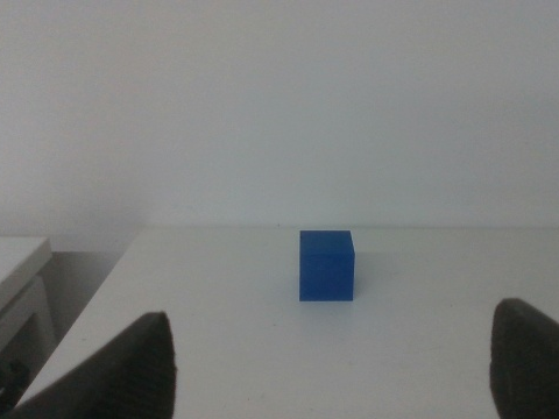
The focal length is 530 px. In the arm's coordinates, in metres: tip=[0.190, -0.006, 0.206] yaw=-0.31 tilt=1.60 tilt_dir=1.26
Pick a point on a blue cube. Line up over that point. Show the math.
Blue cube: pixel (328, 267)
Spot straight below the gripper: below the picture
Offset right in the picture ~ 0.005 m
Offset up in the picture ~ 0.330 m
Picture right, in the arm's axes = (cos(yaw), sin(yaw)) = (cos(-0.31), sin(-0.31)) = (0.952, -0.305)
Picture up, in the arm's axes = (-sin(yaw), cos(yaw)) = (0.305, 0.952)
Move = offset right * picture right + offset up * picture up = 0.005 * (0.952, -0.305) + 0.330 * (0.305, 0.952) = (0.105, 0.313) m
Target = tip + move = (0.190, -0.006) + (0.105, 0.313) = (0.295, 0.307) m
Length of the move = sqrt(0.105**2 + 0.313**2) = 0.330 m
Lined up before the move (within 0.02 m)? 0.330 >= 0.02, so no
